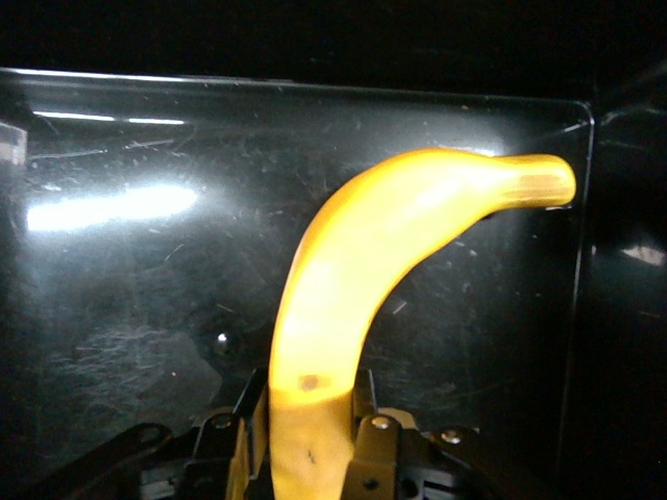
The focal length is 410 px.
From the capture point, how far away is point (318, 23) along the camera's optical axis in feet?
0.40

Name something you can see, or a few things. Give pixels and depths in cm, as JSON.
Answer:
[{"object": "box floor", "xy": [125, 313], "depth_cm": 17.0}, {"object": "banana", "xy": [360, 271], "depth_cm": 13.2}]

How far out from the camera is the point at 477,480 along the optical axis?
0.09 m

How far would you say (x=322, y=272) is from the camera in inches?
5.18

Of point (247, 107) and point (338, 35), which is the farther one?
point (247, 107)

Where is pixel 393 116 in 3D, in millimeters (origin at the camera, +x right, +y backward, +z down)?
(23, -165, -57)

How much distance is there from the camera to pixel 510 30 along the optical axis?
0.12m

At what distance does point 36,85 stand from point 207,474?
16.6 cm

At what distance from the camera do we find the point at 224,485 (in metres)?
0.09

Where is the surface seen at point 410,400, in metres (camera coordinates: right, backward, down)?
(0.032, -0.176, 0.064)

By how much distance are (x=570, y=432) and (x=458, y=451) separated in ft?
0.35

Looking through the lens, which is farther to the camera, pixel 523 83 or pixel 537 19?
pixel 523 83

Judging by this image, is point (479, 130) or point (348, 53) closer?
point (348, 53)

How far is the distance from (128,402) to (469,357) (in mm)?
149

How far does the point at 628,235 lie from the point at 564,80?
0.07 metres

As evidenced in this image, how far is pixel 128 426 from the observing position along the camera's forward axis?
0.572 ft

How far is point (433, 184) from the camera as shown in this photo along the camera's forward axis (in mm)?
131

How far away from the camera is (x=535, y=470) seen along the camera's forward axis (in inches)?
7.11
